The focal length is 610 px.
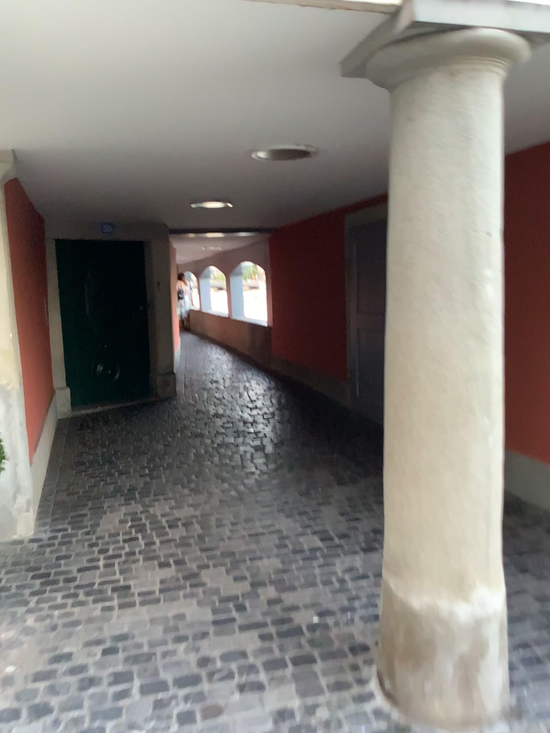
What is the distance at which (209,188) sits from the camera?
4.74 m

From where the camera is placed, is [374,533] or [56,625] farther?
[374,533]

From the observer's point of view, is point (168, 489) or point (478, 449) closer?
point (478, 449)

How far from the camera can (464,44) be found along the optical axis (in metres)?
1.73

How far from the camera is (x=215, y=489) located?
420 cm

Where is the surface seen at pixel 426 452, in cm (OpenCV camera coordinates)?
(48, 27, 196)

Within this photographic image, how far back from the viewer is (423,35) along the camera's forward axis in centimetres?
173

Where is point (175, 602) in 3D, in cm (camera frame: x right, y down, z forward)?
(-45, 107, 278)

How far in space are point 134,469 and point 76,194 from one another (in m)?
2.09

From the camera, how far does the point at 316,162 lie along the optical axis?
12.9 feet

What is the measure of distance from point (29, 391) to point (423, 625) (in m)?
2.79

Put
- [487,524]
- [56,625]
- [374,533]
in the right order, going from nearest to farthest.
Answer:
[487,524]
[56,625]
[374,533]

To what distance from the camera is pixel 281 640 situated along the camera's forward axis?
2492 mm

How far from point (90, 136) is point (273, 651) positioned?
2426 millimetres

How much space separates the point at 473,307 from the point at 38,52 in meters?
1.54

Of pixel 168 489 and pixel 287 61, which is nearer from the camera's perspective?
pixel 287 61

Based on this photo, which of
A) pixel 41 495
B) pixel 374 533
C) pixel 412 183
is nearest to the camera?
pixel 412 183

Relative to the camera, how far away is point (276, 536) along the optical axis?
3.44 metres

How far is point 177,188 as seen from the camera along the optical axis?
15.2ft

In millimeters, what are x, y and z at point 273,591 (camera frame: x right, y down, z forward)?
(-8, 1043, 2865)

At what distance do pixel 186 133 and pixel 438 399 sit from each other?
6.05 ft

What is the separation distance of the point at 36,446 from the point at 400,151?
315cm

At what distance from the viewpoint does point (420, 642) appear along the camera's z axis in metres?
2.04
